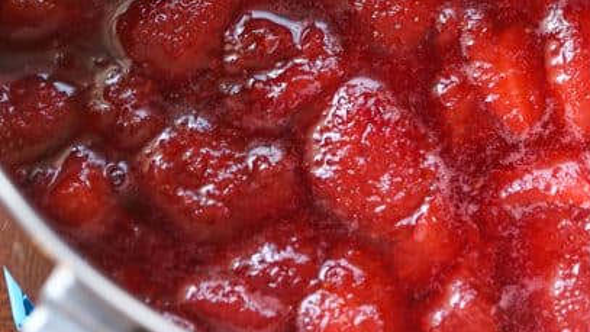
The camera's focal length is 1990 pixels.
**Question:** i need the depth for the cooked strawberry at x=371, y=160
Roughly is fine. Tell me briefly.
**Answer:** Roughly 0.41 m from the viewpoint.

